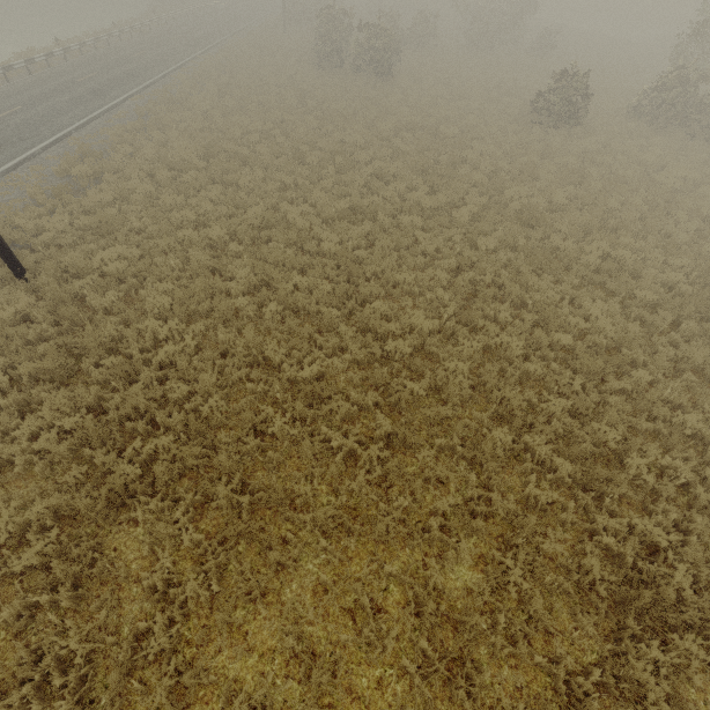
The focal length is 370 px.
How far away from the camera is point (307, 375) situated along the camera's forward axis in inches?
307

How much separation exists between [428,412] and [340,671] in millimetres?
4063

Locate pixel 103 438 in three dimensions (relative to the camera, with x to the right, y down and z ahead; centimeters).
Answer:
(-466, 155, 683)

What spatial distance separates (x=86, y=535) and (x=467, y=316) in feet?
28.4

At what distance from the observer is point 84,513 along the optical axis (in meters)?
5.91

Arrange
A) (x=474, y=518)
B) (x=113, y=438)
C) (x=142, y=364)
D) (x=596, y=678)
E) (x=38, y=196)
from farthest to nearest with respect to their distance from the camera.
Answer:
(x=38, y=196), (x=142, y=364), (x=113, y=438), (x=474, y=518), (x=596, y=678)

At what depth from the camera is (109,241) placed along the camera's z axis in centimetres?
1100

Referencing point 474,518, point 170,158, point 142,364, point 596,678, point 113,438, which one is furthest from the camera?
point 170,158

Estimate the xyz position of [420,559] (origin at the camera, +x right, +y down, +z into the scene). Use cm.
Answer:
(104, 327, 600)

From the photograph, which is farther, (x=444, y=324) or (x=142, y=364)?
(x=444, y=324)

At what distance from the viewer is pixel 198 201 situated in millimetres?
12673

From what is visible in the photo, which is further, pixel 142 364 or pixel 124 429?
pixel 142 364

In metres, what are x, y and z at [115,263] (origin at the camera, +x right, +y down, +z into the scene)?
(-6.40, -2.46, 9.76)

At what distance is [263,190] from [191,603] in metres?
13.0

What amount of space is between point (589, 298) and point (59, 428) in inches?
501

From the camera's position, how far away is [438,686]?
197 inches

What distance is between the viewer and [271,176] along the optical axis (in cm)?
1459

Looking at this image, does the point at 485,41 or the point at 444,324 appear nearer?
the point at 444,324

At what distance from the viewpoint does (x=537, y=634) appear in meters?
5.19

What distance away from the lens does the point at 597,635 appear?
209 inches

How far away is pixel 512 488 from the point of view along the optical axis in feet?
22.3

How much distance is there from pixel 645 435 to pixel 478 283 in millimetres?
5277
